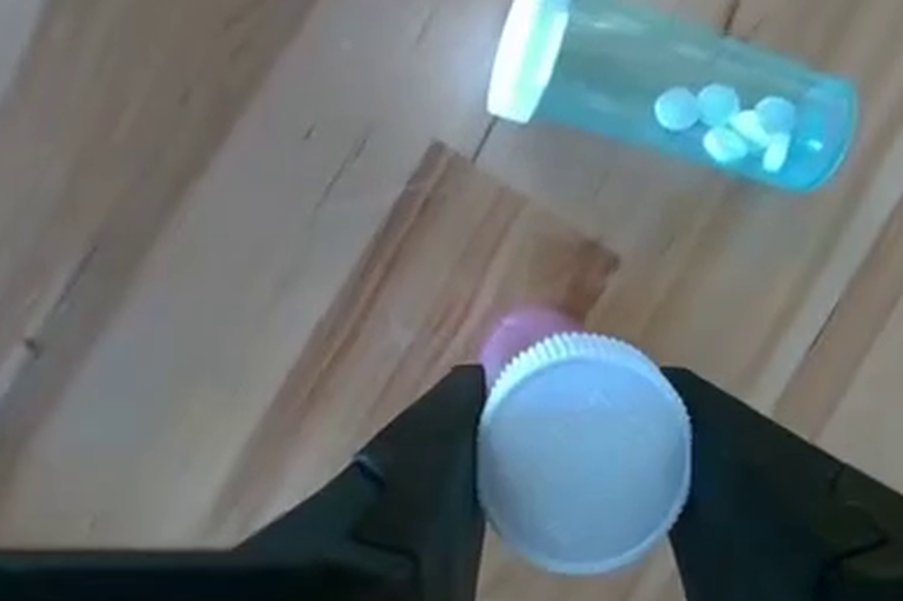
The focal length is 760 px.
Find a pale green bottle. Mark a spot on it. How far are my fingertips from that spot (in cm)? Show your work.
Where the fingertips would meet: at (585, 405), depth ~ 11.0 cm
Pale green bottle: at (677, 76), depth ~ 14.0 cm
Forward = object depth - fingertip depth = 14.0 - 11.0 = 3.0 cm
Right of the fingertips ~ 2.0 cm
Down from the fingertips ~ -5.5 cm
Distance = sqrt(forward**2 + right**2 + down**2) = sqrt(3.0**2 + 2.0**2 + (-5.5)**2) = 6.6 cm
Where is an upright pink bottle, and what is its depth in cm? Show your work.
Location: (578, 457)
Edges: (584, 333), (584, 574)
Size in the image = 574 - 333 = 241 px
Actual size ~ 2.8 cm
Depth = focal length * actual size / size in the image = 760 * 2.8 / 241 = 8.8 cm
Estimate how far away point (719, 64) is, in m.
0.141
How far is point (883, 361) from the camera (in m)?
0.167
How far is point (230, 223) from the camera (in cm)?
14.4
